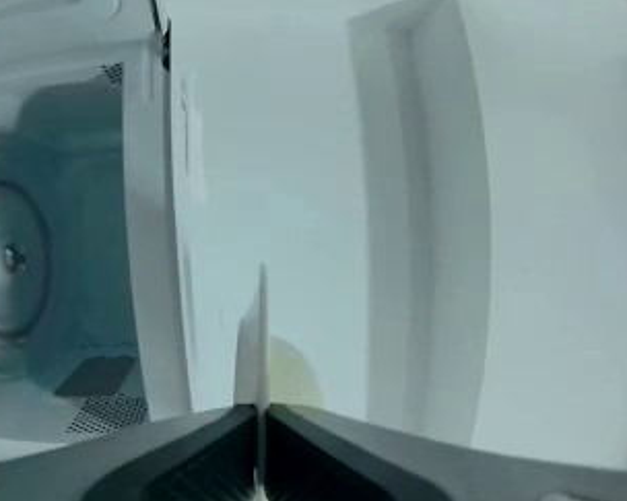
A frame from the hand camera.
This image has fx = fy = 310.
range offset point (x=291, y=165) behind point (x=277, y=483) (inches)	18.4
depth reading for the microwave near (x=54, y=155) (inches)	13.4
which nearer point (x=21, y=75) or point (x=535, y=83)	point (x=21, y=75)
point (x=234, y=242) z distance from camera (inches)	20.9
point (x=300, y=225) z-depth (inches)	22.4
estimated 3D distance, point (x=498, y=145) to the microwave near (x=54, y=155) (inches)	28.0
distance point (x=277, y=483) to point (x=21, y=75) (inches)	11.4
